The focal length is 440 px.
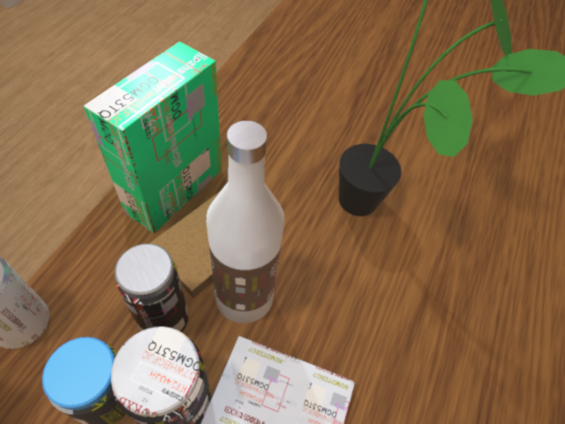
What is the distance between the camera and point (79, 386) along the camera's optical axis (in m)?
0.410

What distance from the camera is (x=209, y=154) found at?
2.099 ft

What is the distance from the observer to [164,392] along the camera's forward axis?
1.260 feet

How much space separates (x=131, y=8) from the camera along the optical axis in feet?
8.024

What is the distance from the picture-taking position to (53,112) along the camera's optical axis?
196.5cm

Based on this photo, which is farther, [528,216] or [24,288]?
[528,216]

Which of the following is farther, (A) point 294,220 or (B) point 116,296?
(A) point 294,220

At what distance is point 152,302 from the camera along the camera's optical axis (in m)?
0.441

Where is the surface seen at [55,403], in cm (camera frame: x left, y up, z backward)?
(20.6, -17.4, -40.3)

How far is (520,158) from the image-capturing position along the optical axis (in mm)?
766

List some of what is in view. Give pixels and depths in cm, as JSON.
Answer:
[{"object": "box", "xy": [160, 133], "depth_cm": 51.5}, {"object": "jar", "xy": [152, 287], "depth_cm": 42.9}, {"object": "bottle", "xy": [244, 230], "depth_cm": 39.7}]

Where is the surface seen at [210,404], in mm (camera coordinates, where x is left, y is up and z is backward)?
(80, -212, -490)

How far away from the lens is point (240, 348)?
52.7cm

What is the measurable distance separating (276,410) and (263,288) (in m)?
0.136

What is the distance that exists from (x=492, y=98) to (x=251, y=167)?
26.95 inches

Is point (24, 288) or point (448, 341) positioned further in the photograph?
point (448, 341)

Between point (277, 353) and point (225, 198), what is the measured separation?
23.0 cm

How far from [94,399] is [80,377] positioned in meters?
0.025
